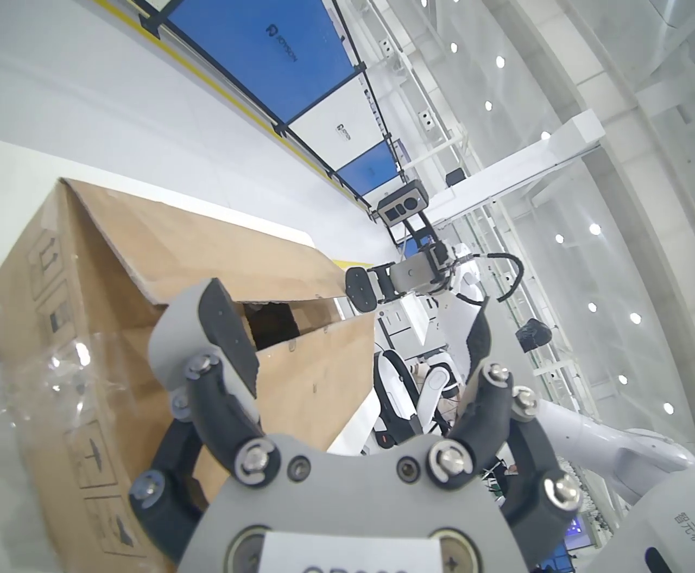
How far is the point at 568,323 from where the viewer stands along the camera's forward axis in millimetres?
5906

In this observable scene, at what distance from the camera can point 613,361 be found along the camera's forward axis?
5.37m

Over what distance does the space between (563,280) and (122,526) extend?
7.78 meters

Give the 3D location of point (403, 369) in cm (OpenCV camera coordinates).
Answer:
(42.0, 71.2, 219.6)

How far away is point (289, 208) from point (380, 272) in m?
2.33

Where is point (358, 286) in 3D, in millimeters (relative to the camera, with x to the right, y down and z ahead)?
(5, 0, 322)

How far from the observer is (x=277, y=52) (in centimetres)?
203.3

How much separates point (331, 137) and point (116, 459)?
3.80 metres

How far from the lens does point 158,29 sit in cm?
155.3

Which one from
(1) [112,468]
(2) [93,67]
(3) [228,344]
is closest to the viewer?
(3) [228,344]

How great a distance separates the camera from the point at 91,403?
12.0 cm

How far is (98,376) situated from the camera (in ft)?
0.39

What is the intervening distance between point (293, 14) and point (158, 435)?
2707mm

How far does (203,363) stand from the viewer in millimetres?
76

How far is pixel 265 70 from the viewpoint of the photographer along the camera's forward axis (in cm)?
214.5

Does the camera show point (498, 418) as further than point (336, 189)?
No

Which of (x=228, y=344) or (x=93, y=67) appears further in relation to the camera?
(x=93, y=67)

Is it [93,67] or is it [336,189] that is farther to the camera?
[336,189]

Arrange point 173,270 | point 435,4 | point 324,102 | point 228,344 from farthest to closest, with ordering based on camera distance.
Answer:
point 435,4, point 324,102, point 173,270, point 228,344

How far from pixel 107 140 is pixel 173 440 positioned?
5.032 ft

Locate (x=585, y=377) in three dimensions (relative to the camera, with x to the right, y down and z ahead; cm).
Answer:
(544.5, 218.6, 582.9)

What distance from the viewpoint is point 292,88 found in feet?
7.95

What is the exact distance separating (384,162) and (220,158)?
3.35 metres
